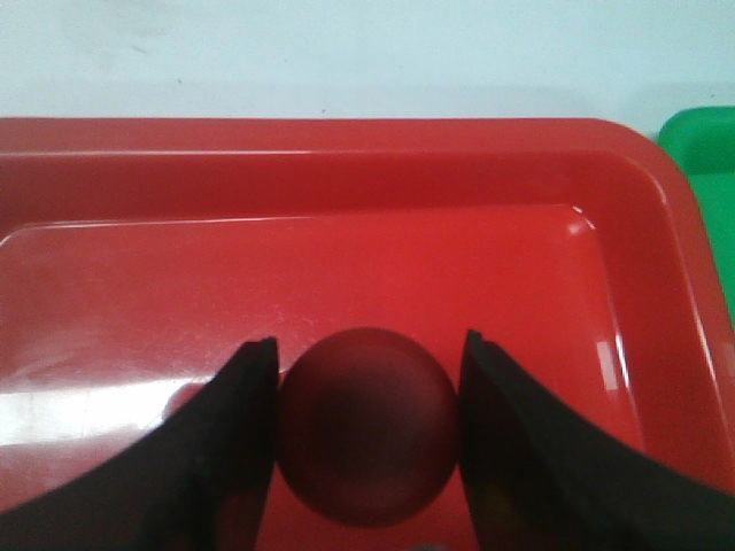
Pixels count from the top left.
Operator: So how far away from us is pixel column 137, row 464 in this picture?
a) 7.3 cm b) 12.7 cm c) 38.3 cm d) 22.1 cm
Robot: a) 7.3 cm
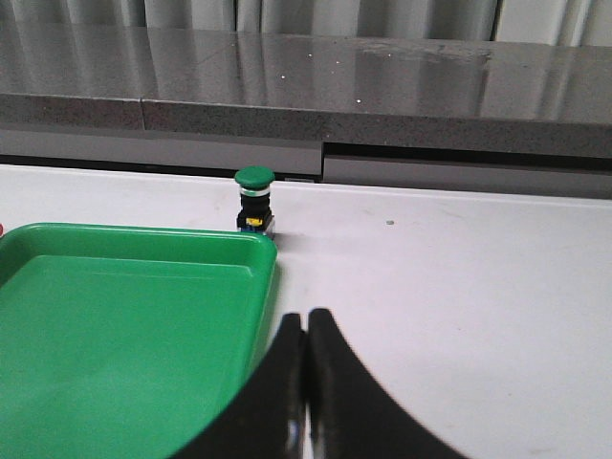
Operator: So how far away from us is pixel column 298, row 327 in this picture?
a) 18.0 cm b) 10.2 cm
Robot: b) 10.2 cm
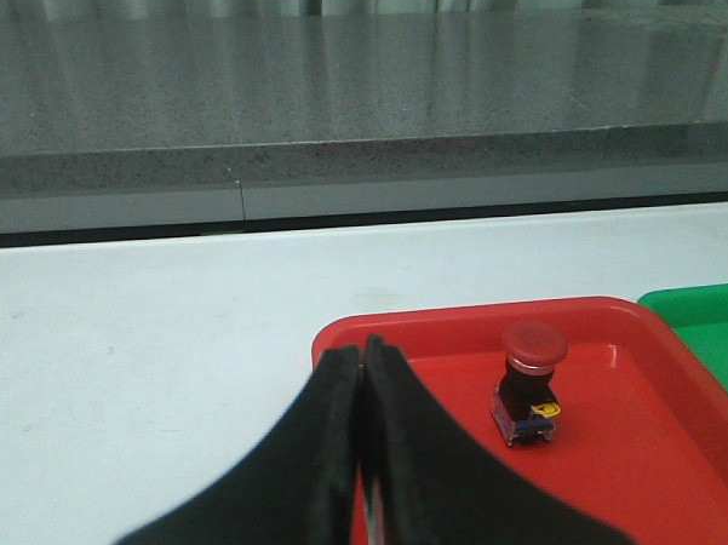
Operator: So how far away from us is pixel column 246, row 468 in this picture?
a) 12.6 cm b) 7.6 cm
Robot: b) 7.6 cm
